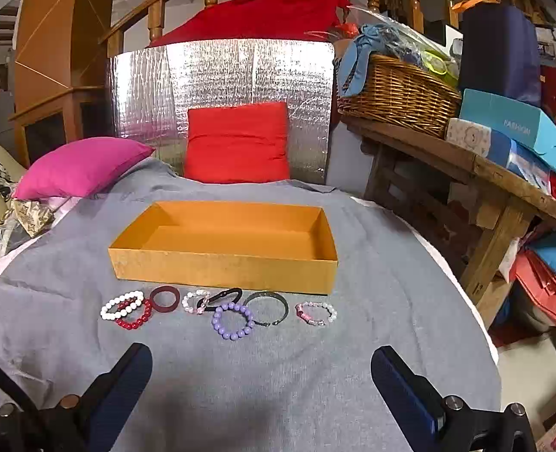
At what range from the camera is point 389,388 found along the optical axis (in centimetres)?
7.8

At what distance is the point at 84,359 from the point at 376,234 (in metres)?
0.602

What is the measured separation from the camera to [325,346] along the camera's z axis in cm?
30.2

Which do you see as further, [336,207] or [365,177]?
[365,177]

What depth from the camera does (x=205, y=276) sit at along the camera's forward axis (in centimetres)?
38.3

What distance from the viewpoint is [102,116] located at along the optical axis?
0.969 meters

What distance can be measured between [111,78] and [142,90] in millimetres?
185

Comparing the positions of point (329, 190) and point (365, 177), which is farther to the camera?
point (365, 177)

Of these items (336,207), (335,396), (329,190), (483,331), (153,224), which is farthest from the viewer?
(329,190)

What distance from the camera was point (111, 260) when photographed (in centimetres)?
36.9

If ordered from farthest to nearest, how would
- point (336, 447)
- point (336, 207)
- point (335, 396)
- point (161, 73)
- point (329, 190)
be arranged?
point (161, 73)
point (329, 190)
point (336, 207)
point (335, 396)
point (336, 447)

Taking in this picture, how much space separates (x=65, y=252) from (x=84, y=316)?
0.837 ft

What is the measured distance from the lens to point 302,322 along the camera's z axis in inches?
13.29

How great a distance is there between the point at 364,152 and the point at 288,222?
2.647ft

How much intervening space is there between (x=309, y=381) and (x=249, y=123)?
0.960m

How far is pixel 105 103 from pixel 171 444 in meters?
1.311

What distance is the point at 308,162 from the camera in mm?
1179

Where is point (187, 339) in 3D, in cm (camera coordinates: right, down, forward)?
(-11.4, 14.0, 29.5)

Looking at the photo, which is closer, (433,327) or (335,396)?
(335,396)

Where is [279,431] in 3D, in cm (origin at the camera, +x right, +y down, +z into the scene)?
(0.5, 19.9, 20.2)

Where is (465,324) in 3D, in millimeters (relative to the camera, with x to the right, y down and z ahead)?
(330, 151, 350)

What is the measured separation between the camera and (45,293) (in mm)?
331

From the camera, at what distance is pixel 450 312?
0.372m
